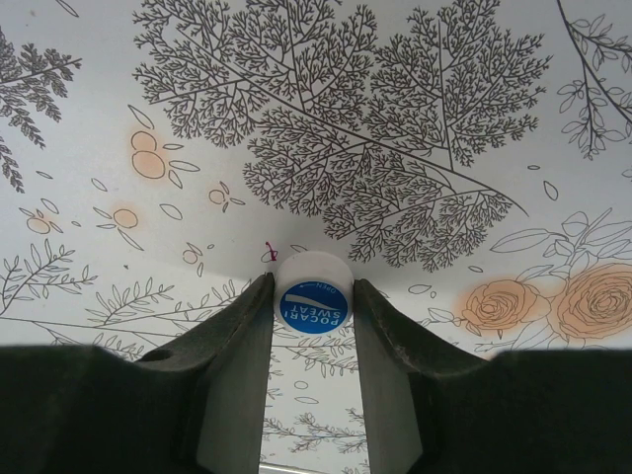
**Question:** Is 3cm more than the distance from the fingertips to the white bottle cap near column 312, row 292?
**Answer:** Yes.

